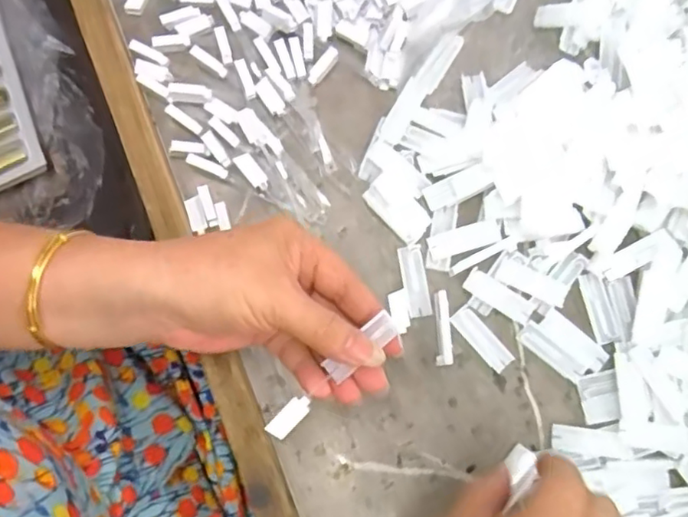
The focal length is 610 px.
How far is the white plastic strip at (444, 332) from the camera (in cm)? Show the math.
Opposite edges: (441, 289), (445, 365)
Actual size ≈ 4.4 cm
Size in pixels = sqrt((445 - 441)^2 + (365 - 289)^2) = 76 px
Distance from the camera = focal length * actual size / size in pixels = 610 * 4.4 / 76 = 35.3 cm
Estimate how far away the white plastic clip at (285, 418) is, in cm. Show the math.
Opposite edges: (308, 397), (271, 435)
Actual size ≈ 2.6 cm
Size in pixels = sqrt((308 - 271)^2 + (435 - 397)^2) = 53 px
Distance from the camera = focal length * actual size / size in pixels = 610 * 2.6 / 53 = 29.9 cm
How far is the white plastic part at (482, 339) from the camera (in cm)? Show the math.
Opposite edges: (456, 311), (506, 366)
Actual size ≈ 4.3 cm
Size in pixels = sqrt((506 - 456)^2 + (366 - 311)^2) = 74 px
Distance from the camera = focal length * actual size / size in pixels = 610 * 4.3 / 74 = 35.4 cm
